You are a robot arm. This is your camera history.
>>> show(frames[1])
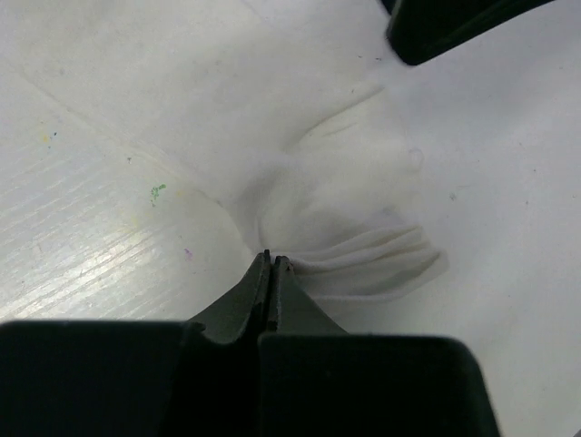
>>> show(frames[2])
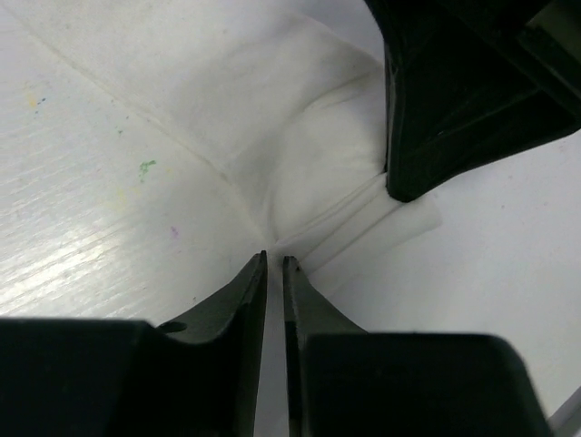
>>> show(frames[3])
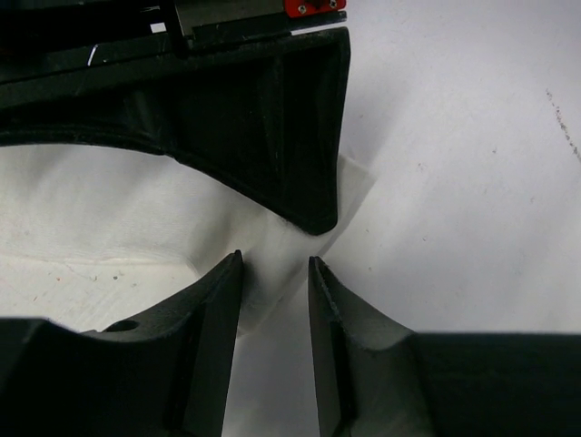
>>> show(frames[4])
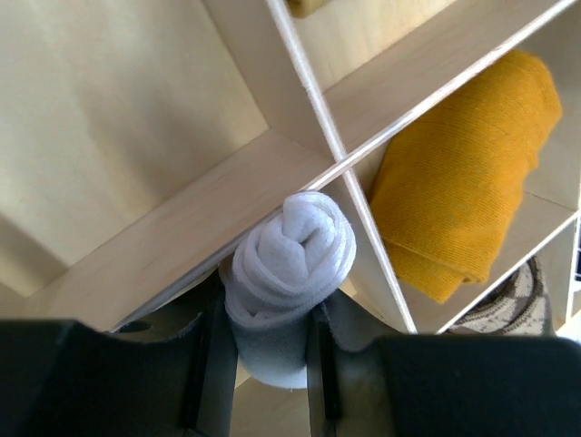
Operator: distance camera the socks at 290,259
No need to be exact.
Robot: around 93 millimeters
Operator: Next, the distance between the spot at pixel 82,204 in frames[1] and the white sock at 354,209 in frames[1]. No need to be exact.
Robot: around 120 millimeters
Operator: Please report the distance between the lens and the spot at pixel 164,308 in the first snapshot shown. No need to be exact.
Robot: around 149 millimeters
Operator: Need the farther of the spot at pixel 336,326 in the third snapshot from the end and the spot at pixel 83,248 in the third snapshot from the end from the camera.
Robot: the spot at pixel 83,248 in the third snapshot from the end
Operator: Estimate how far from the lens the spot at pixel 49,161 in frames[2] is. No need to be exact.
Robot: around 141 millimeters
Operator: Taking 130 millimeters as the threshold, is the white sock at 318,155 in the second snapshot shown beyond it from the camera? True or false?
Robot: true
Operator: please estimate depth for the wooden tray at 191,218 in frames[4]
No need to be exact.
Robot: around 111 millimeters
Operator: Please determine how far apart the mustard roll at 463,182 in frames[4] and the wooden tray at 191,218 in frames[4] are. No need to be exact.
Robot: around 96 millimeters
